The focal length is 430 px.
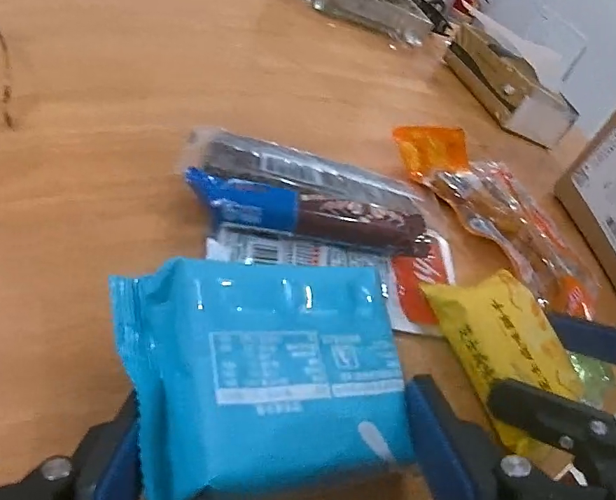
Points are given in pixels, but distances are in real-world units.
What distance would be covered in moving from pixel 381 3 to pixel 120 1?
0.957 ft

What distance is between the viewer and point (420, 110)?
0.357m

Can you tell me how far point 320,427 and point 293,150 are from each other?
0.547 ft

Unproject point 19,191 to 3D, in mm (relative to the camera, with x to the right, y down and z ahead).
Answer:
(-126, -27, 157)

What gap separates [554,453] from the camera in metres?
0.170

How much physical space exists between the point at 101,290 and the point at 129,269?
0.015 meters

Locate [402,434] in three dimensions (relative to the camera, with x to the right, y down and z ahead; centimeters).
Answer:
(2.6, 5.0, 10.8)

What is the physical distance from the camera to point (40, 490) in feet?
0.199

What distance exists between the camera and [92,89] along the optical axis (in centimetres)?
22.0

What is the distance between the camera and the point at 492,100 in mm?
424

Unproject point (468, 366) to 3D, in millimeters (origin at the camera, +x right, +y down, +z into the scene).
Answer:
(71, 50, 174)

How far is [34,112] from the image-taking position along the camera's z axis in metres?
0.192

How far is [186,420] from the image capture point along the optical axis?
93mm

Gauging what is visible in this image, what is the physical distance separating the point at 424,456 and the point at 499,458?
0.074ft

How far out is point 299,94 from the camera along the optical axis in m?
0.294

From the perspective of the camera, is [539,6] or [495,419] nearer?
[495,419]

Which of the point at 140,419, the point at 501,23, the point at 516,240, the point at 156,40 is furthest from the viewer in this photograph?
the point at 501,23

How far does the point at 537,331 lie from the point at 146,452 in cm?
18.3

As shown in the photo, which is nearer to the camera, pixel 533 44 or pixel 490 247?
pixel 490 247

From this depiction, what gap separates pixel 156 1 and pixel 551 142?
1.478 ft

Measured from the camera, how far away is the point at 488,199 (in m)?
0.263

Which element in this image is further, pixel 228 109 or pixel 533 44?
pixel 533 44

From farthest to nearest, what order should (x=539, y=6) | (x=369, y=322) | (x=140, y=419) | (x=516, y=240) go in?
(x=539, y=6) → (x=516, y=240) → (x=369, y=322) → (x=140, y=419)
